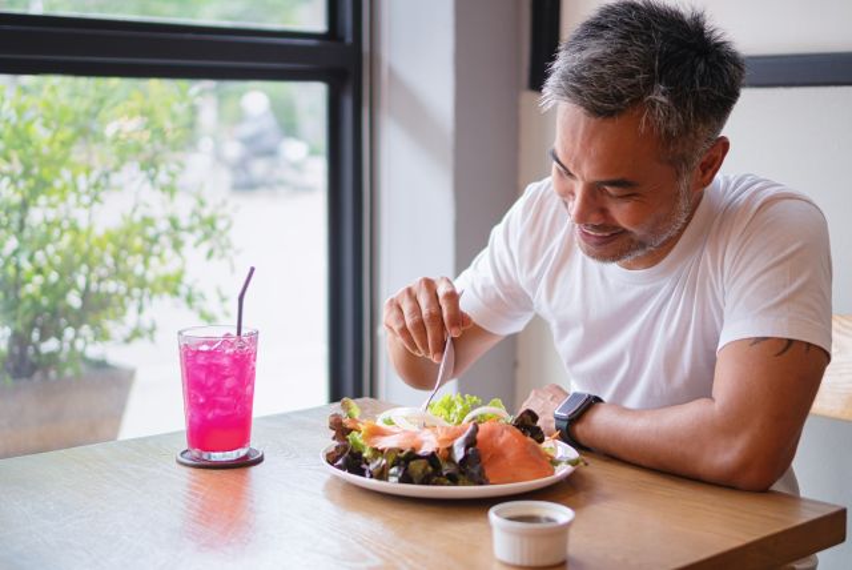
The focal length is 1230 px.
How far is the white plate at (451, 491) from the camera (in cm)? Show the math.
Edge pixels: (327, 470), (580, 465)
True size ~ 31.5 cm
Size in pixels = sqrt((580 - 327)**2 + (470 - 465)**2) = 253 px
Distance from the camera = focal length * true size / size in pixels = 1230 * 31.5 / 253 = 153.1 cm
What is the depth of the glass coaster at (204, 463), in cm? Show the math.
Edge pixels: (176, 459), (263, 458)
True size ~ 12.4 cm
Size in pixels = sqrt((263 - 176)**2 + (459 - 458)**2) = 87 px
Distance from the camera = focal length * true size / size in pixels = 1230 * 12.4 / 87 = 175.3 cm
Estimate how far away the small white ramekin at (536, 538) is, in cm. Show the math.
Edge pixels: (487, 517), (575, 517)
True size ~ 9.3 cm
Size in pixels = 575 - 487 = 88 px
Distance from the camera = focal length * true size / size in pixels = 1230 * 9.3 / 88 = 130.0 cm
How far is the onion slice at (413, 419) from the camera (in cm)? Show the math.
Edge pixels: (376, 423), (447, 423)
True size ~ 9.9 cm
Size in pixels = 447 - 376 = 71 px
Distance from the camera = focal length * true size / size in pixels = 1230 * 9.9 / 71 = 171.5 cm
